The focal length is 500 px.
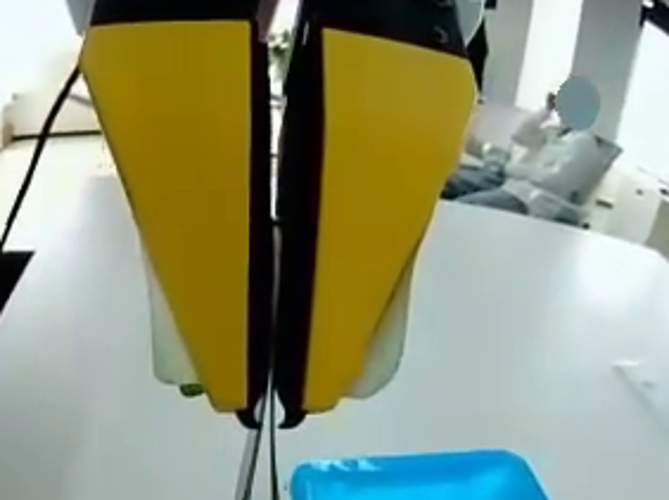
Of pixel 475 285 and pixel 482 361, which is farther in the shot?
pixel 475 285

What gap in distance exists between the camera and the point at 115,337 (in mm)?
336

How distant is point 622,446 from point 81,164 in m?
3.536

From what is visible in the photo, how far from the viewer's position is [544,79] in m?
3.864

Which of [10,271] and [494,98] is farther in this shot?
[494,98]

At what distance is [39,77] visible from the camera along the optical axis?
3543 mm

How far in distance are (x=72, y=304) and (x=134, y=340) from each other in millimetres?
79

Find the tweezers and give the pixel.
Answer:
(252,494)

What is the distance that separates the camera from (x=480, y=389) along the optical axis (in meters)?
0.362

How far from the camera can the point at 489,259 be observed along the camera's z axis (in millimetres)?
632

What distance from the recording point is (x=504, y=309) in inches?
19.86

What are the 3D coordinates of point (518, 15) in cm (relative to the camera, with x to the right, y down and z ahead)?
(160.3, -210.2, 380.2)

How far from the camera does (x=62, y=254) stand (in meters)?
0.449

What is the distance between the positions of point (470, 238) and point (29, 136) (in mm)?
4354

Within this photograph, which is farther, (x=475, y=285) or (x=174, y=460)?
(x=475, y=285)

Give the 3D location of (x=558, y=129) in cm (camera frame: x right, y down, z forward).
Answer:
(101.8, -60.2, 210.0)

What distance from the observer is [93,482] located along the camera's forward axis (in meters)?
0.217

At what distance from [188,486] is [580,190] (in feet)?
7.044
